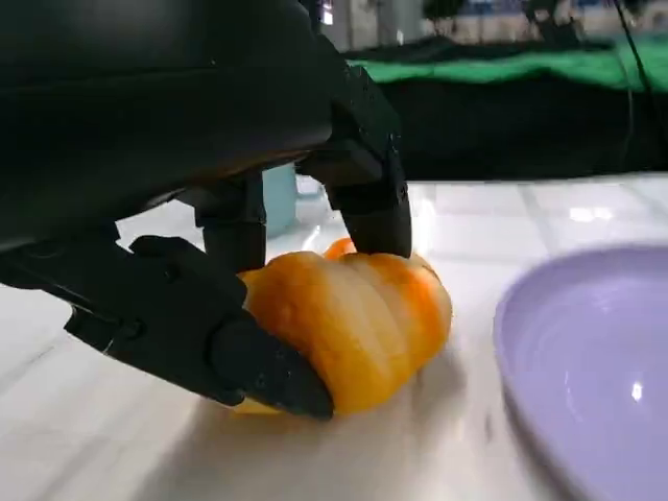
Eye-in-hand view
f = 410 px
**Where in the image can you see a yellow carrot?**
I can't answer that: there isn't a yellow carrot in the photo.

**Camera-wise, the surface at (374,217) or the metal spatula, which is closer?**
I can't find the metal spatula in this picture.

